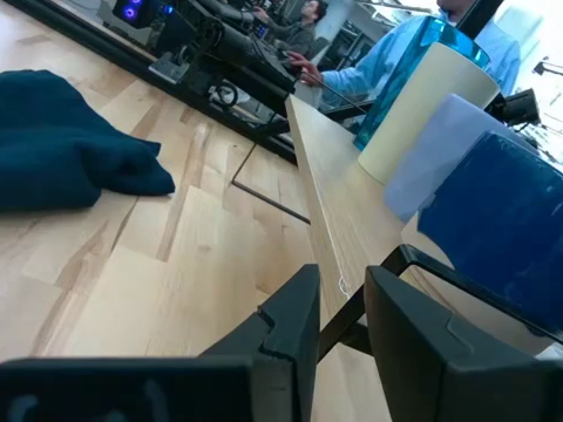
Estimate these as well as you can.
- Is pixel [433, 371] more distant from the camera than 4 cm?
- Yes
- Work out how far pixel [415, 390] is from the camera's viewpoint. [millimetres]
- It's about 67 mm away.
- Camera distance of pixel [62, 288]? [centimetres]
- It's roughly 27.5 cm from the lens.
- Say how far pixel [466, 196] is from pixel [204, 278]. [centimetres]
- Roughly 23.4 cm.
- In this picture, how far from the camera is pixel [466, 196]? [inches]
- 8.8 in, roughly.
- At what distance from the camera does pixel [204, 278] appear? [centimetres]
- 35.2 cm, roughly.
